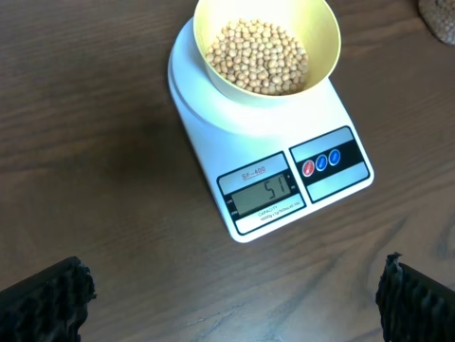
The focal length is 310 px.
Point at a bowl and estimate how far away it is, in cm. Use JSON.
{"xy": [305, 17], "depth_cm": 27.3}
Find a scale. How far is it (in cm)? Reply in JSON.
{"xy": [282, 156], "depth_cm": 28.1}
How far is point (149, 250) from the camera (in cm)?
26.6
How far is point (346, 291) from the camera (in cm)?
27.8
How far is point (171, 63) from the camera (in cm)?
27.6
